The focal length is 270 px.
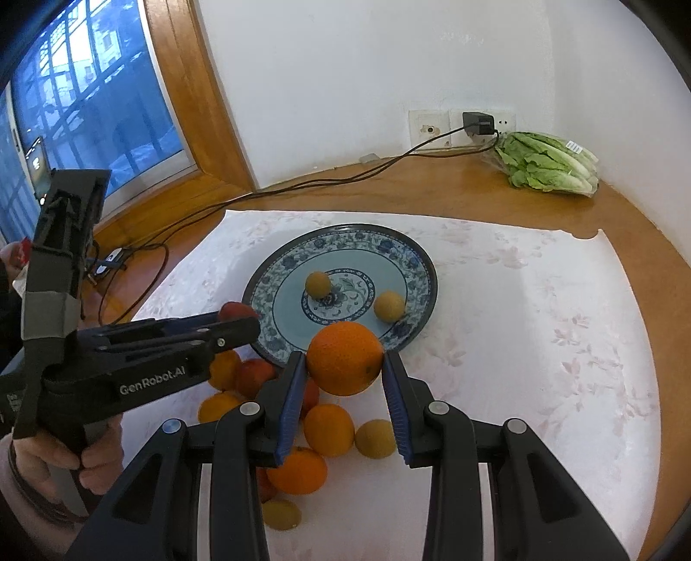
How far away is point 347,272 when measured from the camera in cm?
25.7

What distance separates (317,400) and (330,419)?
2.2cm

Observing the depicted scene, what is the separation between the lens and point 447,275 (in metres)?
0.238

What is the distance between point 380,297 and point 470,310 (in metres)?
0.079

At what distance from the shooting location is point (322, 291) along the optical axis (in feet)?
0.762

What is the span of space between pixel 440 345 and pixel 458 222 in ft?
0.568

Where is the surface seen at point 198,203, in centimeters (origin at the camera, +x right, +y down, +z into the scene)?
(-30.9, -18.3, 47.8)

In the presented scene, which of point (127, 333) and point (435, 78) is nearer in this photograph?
point (127, 333)

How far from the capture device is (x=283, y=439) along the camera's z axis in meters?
0.070

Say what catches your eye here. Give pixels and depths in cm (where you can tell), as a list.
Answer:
- bagged green lettuce (546, 162): 30.3 cm
- white floral cloth (540, 345): 16.5 cm
- blue-lit window (82, 103)

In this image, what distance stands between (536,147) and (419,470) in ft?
1.575

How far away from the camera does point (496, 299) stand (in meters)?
0.206

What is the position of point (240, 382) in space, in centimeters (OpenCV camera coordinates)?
(-7.6, 6.7, 17.5)

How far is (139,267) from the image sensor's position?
16.12 inches

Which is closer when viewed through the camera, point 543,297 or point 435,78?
point 543,297

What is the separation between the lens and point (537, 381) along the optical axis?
0.482 ft

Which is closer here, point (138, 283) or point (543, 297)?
point (543, 297)

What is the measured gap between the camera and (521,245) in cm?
24.4
